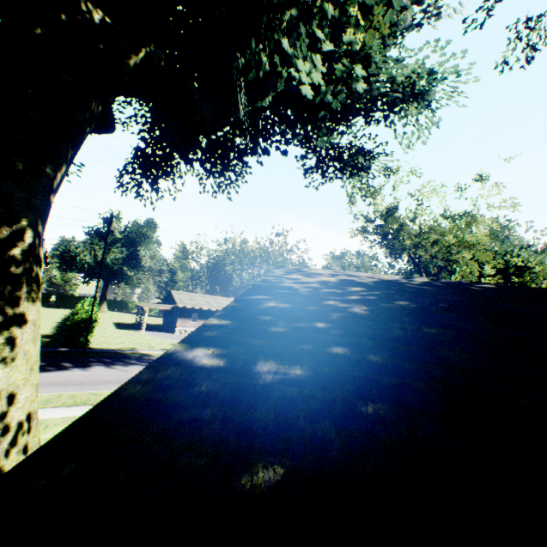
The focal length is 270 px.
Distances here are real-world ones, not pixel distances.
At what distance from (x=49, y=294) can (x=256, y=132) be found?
7822 cm

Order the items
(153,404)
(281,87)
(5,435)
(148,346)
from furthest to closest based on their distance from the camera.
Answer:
(148,346), (281,87), (5,435), (153,404)

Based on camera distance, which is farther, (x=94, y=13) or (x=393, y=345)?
(x=94, y=13)

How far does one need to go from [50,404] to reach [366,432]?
631 inches

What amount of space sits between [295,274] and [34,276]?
749cm

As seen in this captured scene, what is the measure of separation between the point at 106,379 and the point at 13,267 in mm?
12541

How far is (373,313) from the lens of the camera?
392 cm

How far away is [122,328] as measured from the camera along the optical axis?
41.7 meters

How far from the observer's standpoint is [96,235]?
229 ft

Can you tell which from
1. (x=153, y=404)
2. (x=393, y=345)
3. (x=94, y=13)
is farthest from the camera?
(x=94, y=13)

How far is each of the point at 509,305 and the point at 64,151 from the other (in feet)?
38.7

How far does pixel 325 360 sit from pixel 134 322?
5696cm

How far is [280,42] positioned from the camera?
17.4 ft

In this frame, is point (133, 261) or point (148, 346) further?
point (133, 261)

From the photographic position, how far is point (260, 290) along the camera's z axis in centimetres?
487

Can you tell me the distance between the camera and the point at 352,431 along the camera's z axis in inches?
67.6

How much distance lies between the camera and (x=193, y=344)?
2.76m

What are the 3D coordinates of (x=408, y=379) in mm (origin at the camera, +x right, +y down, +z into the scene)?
(1134, 898, 2309)

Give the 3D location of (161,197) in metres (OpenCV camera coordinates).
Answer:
(-9.25, -6.31, 22.78)

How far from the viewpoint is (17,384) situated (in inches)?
286

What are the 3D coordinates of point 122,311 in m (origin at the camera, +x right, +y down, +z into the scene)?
(-42.33, 10.63, 76.97)

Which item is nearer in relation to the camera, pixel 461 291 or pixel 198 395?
pixel 198 395

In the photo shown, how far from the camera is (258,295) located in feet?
14.9
